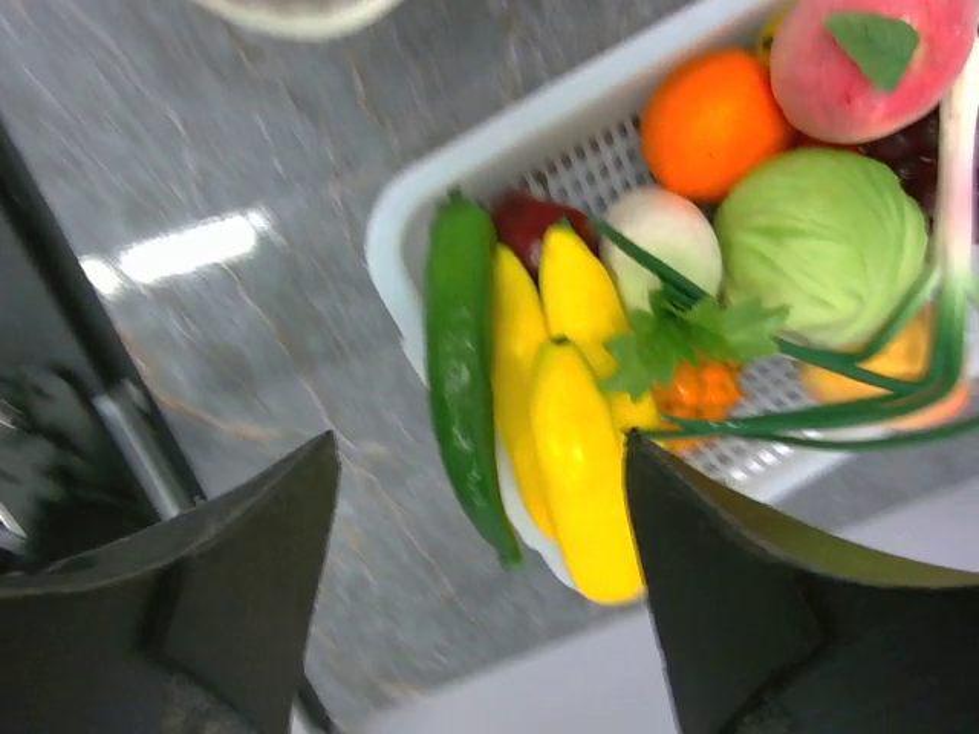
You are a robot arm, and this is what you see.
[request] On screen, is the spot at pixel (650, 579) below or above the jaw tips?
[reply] below
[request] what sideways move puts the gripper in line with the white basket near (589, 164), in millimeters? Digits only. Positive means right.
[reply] 64
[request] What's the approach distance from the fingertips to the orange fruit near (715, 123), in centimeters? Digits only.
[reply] 19.9
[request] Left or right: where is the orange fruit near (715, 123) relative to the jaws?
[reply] right
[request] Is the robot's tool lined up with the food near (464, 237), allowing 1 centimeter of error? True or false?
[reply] false
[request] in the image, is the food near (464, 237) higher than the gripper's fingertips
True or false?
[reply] true
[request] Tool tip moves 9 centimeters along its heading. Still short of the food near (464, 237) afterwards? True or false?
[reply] true
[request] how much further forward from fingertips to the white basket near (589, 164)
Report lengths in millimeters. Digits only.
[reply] 237
